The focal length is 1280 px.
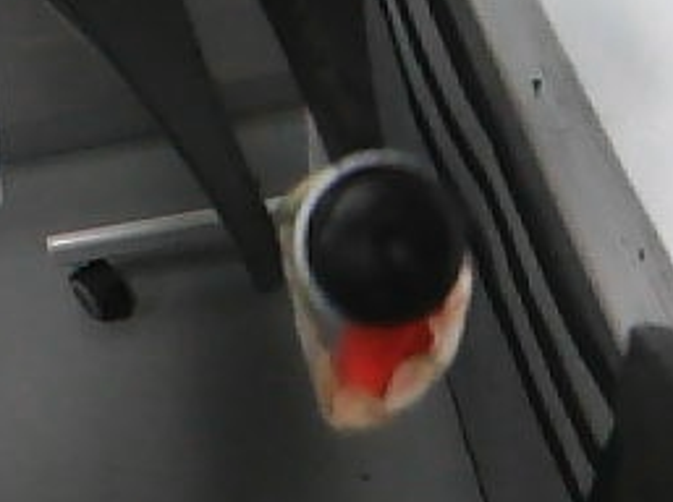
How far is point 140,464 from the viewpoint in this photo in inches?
50.40

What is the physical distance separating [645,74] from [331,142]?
14.6 centimetres

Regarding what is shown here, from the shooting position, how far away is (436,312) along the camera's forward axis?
12.7cm

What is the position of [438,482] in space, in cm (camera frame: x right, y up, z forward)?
(8.1, -18.3, 106.9)

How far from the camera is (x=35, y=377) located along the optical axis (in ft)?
4.493

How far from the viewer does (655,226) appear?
1.017 ft

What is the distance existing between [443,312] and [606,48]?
0.221m

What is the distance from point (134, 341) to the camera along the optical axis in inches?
52.31

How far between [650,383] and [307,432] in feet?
3.563

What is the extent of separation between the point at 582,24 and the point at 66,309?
1.106m

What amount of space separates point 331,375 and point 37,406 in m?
1.267

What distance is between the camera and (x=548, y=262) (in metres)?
0.349

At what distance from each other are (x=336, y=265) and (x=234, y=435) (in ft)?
3.677

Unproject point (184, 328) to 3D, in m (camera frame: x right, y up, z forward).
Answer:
(-0.153, -0.077, 1.304)

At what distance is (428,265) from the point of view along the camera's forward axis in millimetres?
125

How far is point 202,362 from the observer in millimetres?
1276

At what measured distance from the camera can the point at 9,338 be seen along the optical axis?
1.400 metres

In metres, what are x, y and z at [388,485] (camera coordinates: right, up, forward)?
(0.042, -0.191, 1.101)
